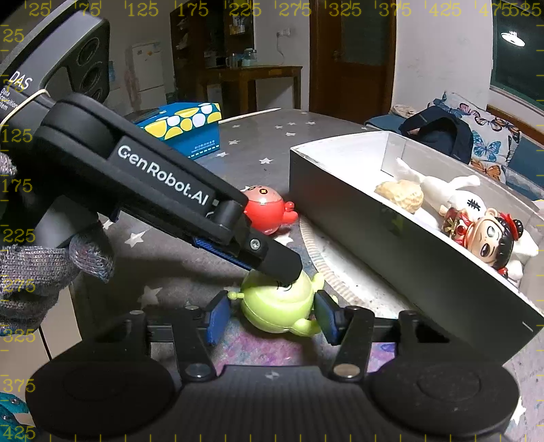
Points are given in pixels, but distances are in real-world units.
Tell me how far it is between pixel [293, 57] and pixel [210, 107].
About 2.374 m apart.
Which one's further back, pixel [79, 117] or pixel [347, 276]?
Pixel [347, 276] is more distant.
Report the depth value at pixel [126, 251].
Somewhere near 0.242 m.
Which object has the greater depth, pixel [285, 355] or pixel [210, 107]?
That would be pixel [210, 107].
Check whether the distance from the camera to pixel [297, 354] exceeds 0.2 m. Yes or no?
No
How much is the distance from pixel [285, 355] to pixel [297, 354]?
The distance is about 0.008 m.
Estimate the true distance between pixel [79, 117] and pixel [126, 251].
0.217 m
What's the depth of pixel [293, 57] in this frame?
Around 2.114 m.
